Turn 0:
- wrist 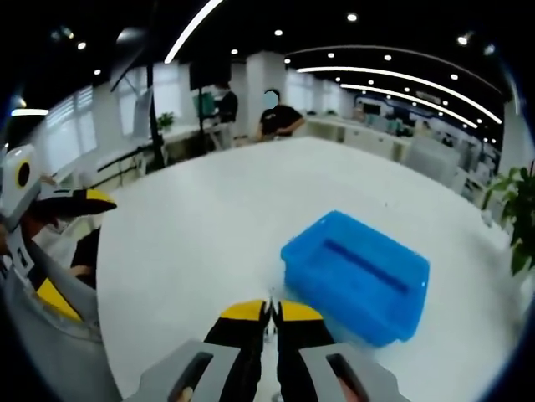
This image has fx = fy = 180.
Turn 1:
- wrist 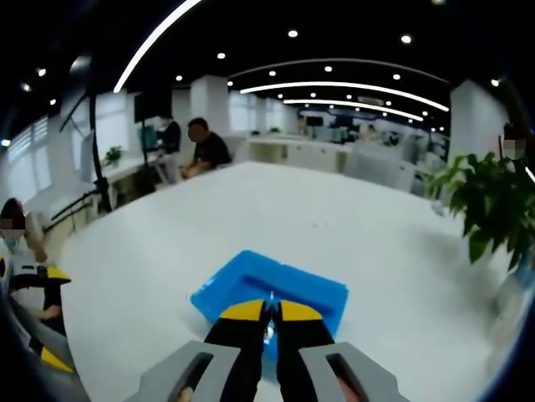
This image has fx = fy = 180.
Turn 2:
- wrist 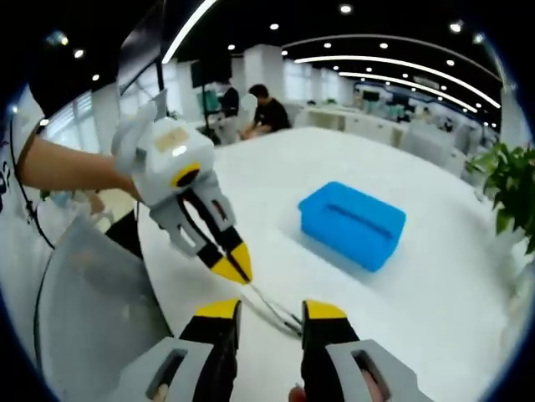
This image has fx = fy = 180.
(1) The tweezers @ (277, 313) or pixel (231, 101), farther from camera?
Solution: pixel (231, 101)
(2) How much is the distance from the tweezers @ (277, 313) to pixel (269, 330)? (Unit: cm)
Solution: 2.6
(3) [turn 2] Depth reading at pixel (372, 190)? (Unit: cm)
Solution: 41.4
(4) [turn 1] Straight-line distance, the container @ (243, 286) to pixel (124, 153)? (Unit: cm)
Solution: 421.7
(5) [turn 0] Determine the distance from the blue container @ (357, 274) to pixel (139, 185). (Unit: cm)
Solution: 66.1
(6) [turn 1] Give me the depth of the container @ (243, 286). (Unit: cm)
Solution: 27.1
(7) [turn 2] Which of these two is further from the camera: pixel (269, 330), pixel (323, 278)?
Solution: pixel (323, 278)
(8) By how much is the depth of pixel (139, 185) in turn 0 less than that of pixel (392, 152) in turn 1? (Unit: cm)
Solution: 56.9
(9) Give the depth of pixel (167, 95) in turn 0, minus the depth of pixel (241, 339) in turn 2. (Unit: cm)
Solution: 259.7
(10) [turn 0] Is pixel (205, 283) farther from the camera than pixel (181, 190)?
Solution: no
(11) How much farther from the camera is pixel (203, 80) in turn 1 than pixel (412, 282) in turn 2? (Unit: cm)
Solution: 252.3
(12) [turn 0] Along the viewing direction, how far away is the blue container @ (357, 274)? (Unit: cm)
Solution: 21.5
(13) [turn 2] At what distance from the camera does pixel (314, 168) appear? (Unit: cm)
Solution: 53.0
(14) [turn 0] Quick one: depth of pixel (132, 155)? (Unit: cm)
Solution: 52.8
